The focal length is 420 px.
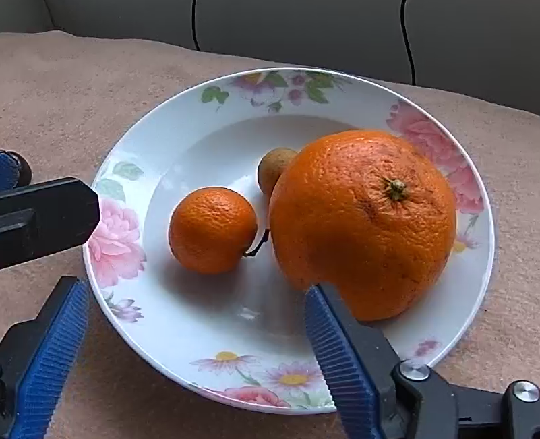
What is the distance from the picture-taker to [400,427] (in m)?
0.070

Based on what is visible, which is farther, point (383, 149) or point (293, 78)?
point (293, 78)

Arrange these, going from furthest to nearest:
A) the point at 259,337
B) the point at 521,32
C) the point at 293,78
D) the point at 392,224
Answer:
1. the point at 521,32
2. the point at 293,78
3. the point at 259,337
4. the point at 392,224

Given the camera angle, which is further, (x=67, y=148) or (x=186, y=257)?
(x=67, y=148)

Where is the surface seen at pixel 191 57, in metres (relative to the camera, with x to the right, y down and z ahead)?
(-0.058, -0.124, 0.296)

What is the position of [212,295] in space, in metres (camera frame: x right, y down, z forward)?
(-0.023, 0.031, 0.168)

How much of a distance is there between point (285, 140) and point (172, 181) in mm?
65

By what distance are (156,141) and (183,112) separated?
23mm

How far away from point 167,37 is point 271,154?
348mm

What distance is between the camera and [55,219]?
0.097m

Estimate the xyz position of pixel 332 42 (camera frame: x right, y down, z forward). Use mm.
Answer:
(70, -179, 399)

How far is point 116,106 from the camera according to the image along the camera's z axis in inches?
10.28

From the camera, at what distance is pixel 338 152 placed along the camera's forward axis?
0.147m

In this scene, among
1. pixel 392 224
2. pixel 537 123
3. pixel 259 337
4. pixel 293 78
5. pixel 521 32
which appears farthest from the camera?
pixel 521 32

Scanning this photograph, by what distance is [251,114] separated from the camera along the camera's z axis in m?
0.222

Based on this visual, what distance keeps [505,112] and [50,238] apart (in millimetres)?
284

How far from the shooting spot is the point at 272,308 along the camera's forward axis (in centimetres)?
16.9

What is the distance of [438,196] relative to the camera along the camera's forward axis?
13.9 cm

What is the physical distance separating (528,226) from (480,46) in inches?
9.24

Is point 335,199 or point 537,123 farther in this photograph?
point 537,123

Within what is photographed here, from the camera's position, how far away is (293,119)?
8.77 inches

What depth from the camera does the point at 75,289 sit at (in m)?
0.100

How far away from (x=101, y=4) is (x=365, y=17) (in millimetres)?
336
